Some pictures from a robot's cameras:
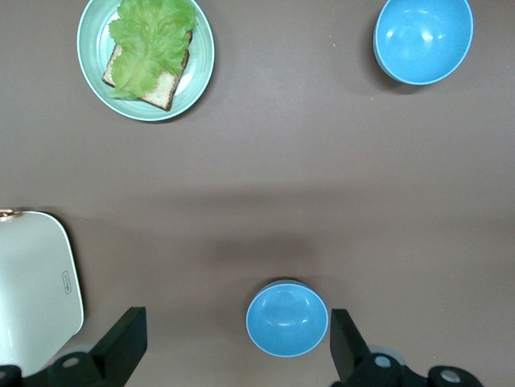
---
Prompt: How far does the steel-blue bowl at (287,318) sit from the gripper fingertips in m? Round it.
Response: roughly 0.42 metres

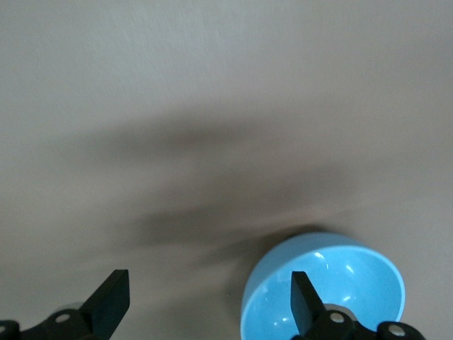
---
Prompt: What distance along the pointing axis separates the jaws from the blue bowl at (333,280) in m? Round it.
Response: roughly 0.09 metres

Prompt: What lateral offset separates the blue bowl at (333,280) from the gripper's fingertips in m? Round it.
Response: right: 0.11 metres

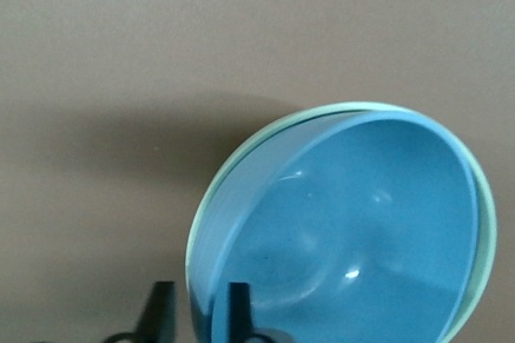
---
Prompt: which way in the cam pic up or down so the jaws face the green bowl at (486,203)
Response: up

